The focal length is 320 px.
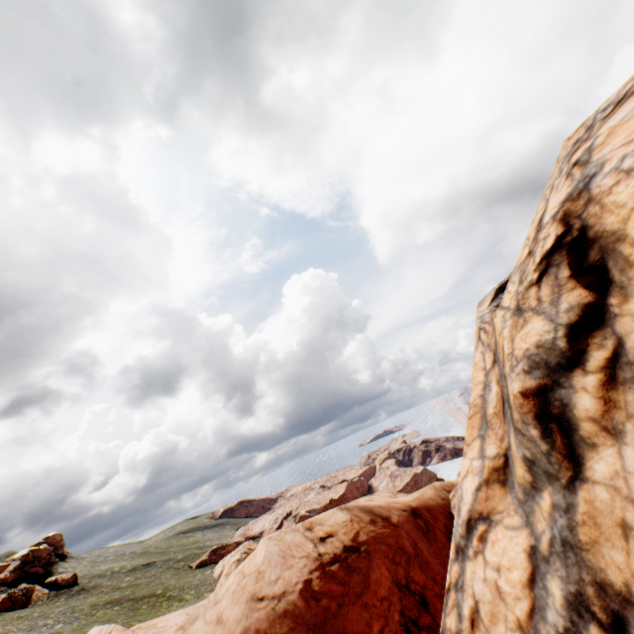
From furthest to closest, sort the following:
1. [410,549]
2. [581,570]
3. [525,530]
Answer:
[410,549] > [525,530] > [581,570]

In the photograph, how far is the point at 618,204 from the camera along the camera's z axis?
428cm

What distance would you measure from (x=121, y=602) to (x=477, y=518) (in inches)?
3130

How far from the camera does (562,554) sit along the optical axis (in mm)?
4055

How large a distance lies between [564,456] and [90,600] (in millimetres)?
87181

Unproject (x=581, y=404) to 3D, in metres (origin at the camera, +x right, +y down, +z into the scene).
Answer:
(3.52, 1.17, 4.22)

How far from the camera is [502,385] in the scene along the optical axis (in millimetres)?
5926

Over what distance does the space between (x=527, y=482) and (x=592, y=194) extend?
14.7 feet

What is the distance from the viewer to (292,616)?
29.9 feet

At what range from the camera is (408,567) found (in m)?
10.2

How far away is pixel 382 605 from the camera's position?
938 centimetres

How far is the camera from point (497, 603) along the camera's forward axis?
4727 millimetres

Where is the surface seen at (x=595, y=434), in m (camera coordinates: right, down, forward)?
(3.53, 1.49, 4.02)

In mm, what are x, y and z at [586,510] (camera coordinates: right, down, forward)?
(3338, 2395, 3920)

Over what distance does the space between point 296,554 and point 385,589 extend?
122 inches

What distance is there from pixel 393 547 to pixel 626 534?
357 inches

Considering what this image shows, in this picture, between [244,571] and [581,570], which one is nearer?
[581,570]

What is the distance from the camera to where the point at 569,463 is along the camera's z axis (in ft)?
14.1

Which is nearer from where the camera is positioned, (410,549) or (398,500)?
(410,549)

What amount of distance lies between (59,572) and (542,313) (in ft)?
348

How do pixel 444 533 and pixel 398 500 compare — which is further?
pixel 398 500

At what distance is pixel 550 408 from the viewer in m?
4.53

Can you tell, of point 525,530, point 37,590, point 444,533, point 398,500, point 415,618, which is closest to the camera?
point 525,530
